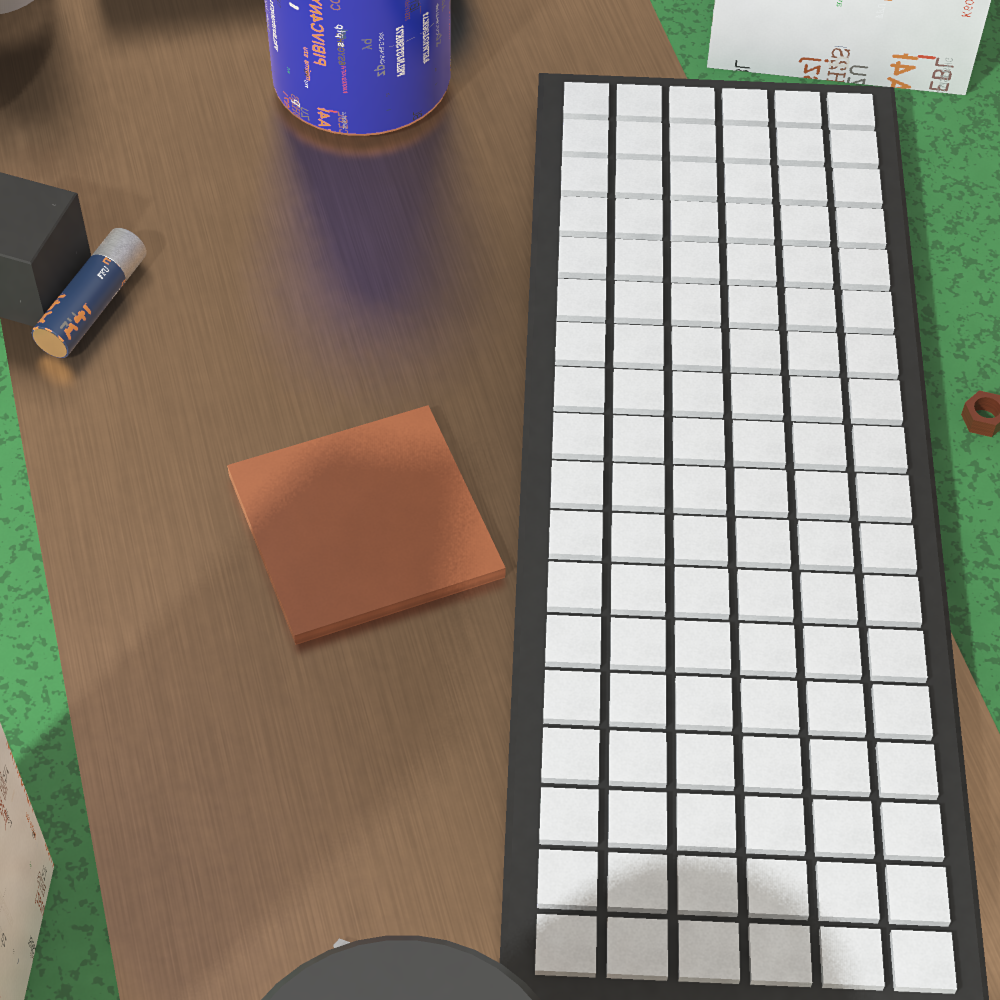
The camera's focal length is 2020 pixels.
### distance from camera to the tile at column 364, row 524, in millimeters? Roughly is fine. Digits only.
630

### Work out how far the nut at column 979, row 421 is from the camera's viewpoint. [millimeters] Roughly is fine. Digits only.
656

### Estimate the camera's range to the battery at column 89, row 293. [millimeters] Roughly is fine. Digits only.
674

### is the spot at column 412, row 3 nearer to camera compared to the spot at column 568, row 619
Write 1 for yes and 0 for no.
0

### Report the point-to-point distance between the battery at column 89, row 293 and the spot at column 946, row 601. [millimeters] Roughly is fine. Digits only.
296

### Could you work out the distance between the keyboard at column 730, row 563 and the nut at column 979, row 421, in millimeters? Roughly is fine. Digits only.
106

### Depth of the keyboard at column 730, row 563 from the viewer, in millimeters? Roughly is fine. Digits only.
613

